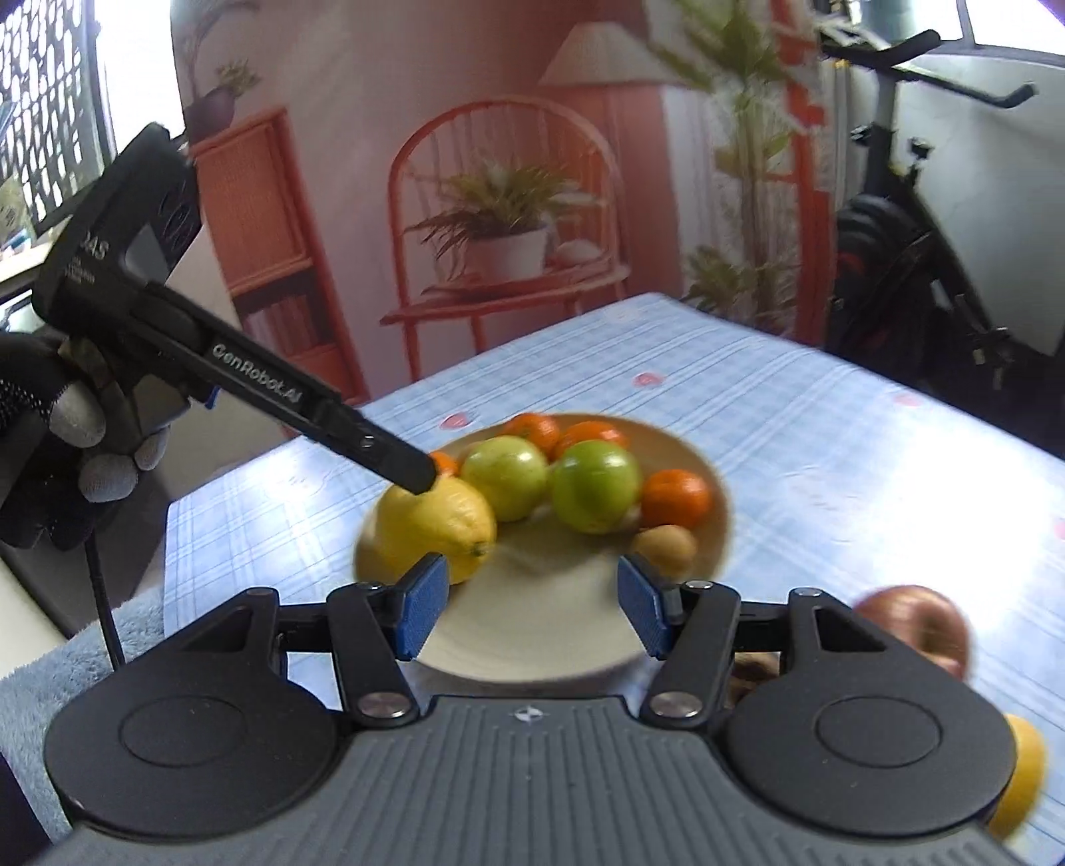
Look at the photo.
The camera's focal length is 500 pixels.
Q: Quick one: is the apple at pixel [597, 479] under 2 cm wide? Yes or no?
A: No.
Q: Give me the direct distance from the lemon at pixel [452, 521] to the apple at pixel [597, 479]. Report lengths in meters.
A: Around 0.068 m.
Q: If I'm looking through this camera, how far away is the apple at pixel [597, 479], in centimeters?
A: About 22.9 cm from the camera.
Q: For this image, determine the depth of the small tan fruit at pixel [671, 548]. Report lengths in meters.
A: About 0.207 m.
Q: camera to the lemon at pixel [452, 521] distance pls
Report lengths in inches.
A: Estimated at 8.3 in.
